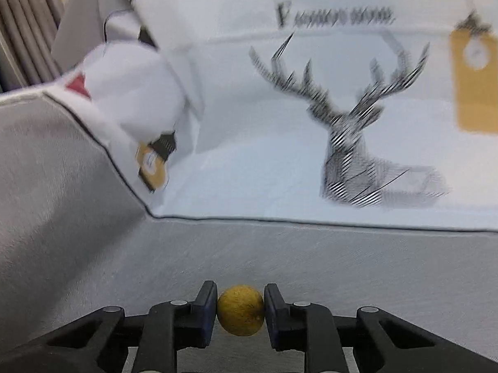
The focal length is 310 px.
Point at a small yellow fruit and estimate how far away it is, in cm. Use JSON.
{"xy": [240, 315], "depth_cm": 12.5}
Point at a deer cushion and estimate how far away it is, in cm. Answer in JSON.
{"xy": [326, 128], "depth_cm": 31.6}
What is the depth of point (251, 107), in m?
0.333
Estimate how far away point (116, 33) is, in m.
0.364
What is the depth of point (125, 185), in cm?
29.3
